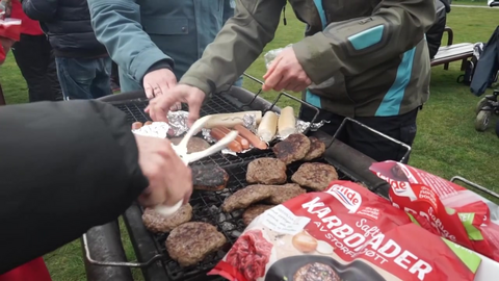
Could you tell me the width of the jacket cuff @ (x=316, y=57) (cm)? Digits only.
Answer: 10
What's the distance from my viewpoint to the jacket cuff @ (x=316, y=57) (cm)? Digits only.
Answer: 122
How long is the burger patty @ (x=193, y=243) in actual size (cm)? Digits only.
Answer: 11
